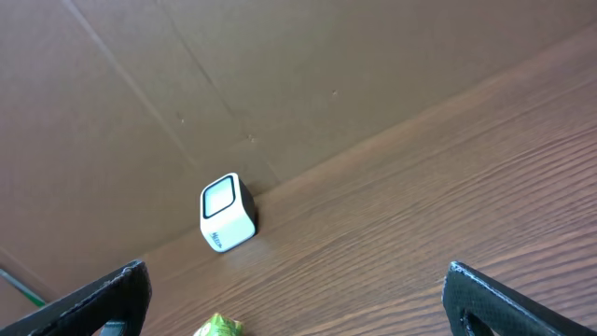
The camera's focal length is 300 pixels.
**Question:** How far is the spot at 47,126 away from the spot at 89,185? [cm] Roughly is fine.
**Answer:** 15 cm.

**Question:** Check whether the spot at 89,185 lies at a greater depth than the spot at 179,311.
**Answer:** Yes.

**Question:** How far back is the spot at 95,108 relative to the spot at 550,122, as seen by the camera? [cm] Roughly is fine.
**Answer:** 24 cm.

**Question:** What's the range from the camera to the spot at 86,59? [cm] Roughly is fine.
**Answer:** 58 cm.

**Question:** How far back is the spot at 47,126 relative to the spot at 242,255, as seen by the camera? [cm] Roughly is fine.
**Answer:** 14 cm.

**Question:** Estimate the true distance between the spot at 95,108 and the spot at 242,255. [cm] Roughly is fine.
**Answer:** 44 cm.

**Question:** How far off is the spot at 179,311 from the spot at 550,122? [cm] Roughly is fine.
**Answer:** 59 cm.

